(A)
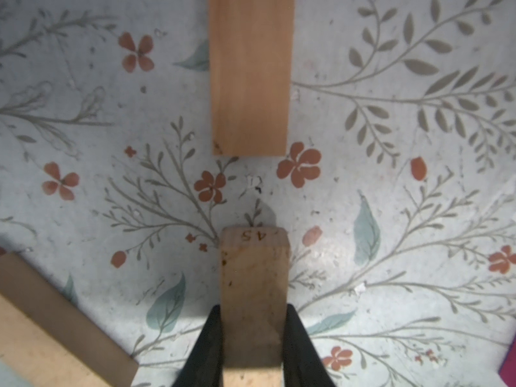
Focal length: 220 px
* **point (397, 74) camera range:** 3 inches.
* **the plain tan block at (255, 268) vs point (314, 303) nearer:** The plain tan block at (255, 268).
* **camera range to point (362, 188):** 3 inches.
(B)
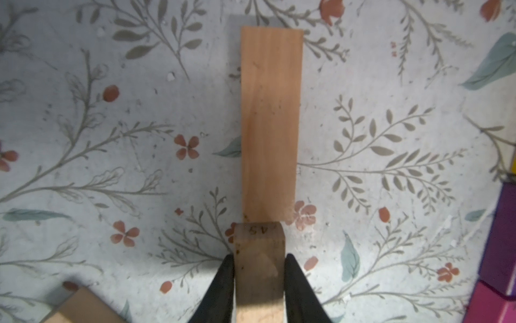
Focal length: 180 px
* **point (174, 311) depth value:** 4 inches.
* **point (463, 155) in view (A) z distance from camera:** 3 inches.
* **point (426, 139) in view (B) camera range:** 4 inches.
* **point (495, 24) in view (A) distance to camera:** 3 inches.
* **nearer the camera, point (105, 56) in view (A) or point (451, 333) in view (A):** Point (105, 56) in view (A).
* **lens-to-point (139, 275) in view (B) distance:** 4 inches.
